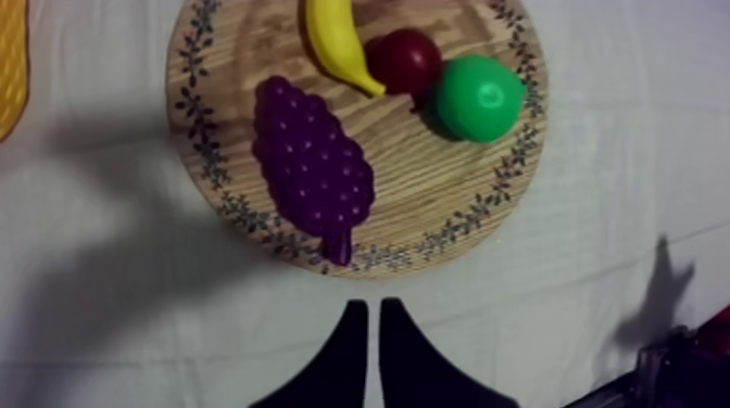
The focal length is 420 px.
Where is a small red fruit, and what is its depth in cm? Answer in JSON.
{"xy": [405, 59], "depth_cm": 29.3}
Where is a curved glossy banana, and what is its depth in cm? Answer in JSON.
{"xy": [337, 45], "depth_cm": 29.8}
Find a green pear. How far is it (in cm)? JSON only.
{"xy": [479, 99], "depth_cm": 29.7}
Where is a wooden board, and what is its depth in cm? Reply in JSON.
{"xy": [435, 189], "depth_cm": 34.9}
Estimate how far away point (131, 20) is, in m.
0.286
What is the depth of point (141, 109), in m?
0.295
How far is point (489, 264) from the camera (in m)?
0.369
